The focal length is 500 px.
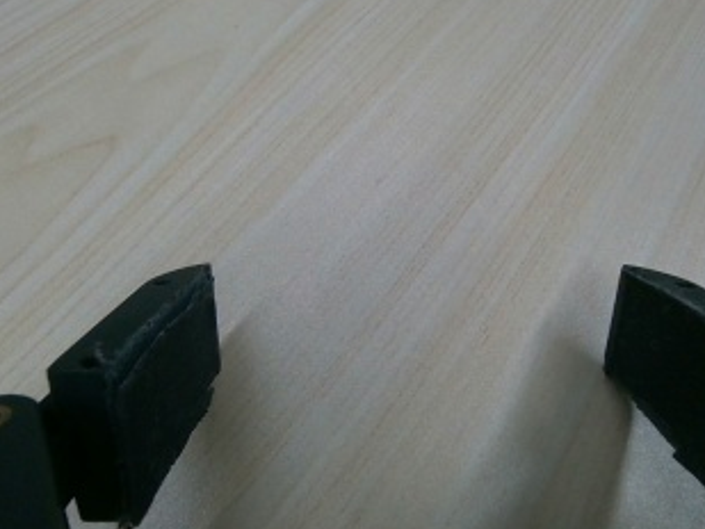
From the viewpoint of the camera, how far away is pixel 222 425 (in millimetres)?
99

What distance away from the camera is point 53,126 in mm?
136

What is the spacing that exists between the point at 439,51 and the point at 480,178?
1.88 inches

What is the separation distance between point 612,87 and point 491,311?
0.080 m

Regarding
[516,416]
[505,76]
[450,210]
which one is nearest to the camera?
[516,416]

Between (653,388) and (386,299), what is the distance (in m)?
0.053

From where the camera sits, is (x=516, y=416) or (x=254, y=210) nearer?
(x=516, y=416)

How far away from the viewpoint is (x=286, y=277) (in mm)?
113

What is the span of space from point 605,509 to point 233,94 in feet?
0.435

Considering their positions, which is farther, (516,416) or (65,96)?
(65,96)

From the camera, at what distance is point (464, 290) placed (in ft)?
0.362

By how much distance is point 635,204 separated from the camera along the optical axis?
0.392 feet

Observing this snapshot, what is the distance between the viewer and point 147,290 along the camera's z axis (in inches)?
3.14

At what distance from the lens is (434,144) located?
12.9cm

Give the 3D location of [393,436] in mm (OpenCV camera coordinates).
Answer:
(8, 34, 97)

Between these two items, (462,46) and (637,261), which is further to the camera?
(462,46)

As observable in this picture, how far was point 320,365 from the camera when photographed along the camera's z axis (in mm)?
104

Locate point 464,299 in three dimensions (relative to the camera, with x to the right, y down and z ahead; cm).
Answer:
(2.5, 0.8, 10.9)

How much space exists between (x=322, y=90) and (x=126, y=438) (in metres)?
0.106

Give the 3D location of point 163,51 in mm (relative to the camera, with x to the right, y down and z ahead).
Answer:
(-56, -64, 149)

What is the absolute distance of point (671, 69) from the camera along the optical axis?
0.140 meters

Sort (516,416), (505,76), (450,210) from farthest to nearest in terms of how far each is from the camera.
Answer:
(505,76) → (450,210) → (516,416)

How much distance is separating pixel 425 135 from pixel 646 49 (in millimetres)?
77
